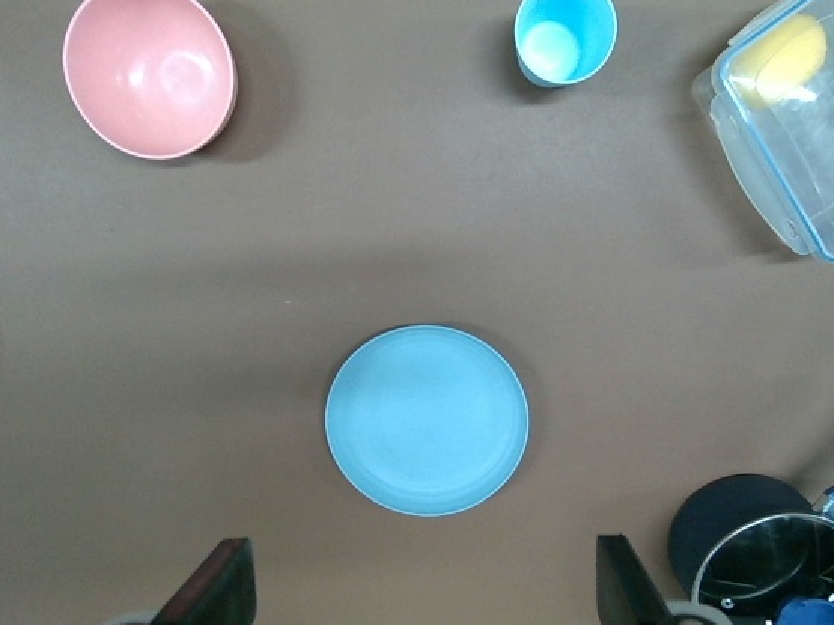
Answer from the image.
[INFO] lateral correction for the blue plate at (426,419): left
[INFO] tool tip to the blue plate along axis: 0.424 meters
